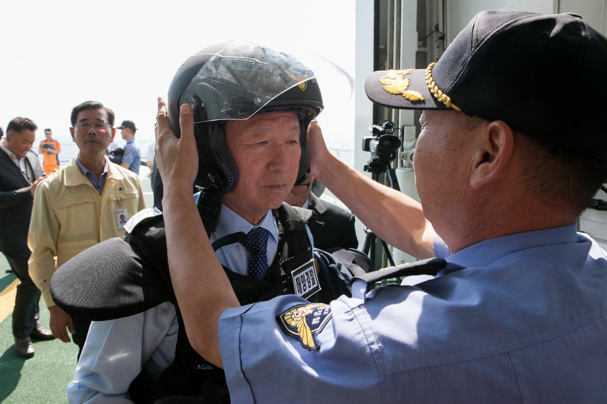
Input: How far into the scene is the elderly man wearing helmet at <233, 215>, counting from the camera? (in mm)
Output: 1150
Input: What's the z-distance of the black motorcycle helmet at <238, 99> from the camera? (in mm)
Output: 1049
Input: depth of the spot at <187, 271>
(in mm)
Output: 965
